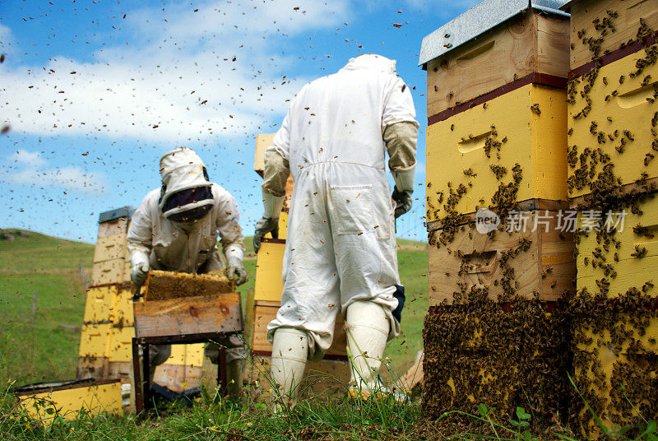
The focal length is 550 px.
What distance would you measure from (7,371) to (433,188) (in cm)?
537

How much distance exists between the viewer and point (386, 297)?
3.04 metres

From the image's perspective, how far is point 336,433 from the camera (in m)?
2.11

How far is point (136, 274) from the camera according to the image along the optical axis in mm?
4719

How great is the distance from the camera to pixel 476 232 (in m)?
2.35

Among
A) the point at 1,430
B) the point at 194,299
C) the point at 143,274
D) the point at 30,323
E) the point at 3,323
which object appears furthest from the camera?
the point at 30,323

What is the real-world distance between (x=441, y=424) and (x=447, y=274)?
0.64 m

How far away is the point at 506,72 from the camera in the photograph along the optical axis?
7.53ft

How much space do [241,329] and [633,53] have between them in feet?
9.87

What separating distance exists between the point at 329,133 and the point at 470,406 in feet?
5.55

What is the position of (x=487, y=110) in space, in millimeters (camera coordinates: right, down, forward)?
(668, -463, 2336)

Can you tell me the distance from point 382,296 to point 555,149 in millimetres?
1248

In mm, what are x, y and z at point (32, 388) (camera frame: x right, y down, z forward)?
(-2174, 1233, 4059)

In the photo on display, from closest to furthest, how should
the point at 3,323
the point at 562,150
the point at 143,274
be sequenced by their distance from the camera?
the point at 562,150 → the point at 143,274 → the point at 3,323

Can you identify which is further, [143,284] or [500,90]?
[143,284]

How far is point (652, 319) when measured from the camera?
5.82ft

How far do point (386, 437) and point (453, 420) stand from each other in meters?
0.47

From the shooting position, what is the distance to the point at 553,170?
7.10 ft

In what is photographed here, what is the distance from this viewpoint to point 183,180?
4367mm

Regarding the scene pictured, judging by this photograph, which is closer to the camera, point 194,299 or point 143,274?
point 194,299

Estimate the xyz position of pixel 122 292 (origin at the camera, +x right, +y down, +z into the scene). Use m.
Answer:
(-2.50, 0.87, 6.73)

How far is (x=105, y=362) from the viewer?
664cm

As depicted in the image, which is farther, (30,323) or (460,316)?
(30,323)
